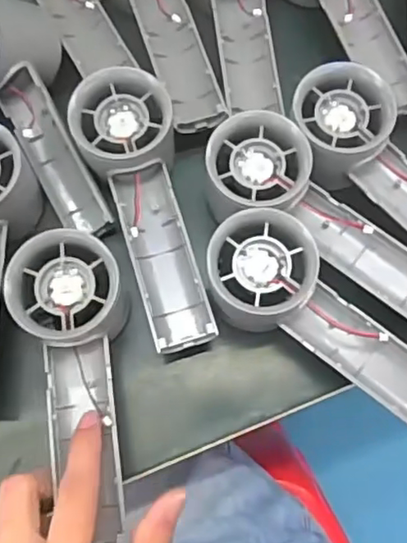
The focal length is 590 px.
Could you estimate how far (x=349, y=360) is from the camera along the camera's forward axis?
328 mm

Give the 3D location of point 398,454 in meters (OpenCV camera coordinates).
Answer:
(0.369, 0.344, 1.122)

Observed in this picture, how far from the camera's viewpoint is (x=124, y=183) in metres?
0.35

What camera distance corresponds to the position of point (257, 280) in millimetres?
316

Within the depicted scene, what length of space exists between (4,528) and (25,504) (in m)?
0.01

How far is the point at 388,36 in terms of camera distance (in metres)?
0.38

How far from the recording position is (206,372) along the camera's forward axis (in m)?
0.35

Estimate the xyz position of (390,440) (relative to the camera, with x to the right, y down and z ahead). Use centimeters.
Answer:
(35.5, 31.8, 112.2)

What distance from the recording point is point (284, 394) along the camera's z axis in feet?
1.11

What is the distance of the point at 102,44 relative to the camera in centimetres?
38.4

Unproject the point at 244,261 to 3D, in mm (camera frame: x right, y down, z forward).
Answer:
(22, -6, 317)

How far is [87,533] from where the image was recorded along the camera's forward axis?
0.886 ft

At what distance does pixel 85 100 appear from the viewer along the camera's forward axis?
13.19 inches
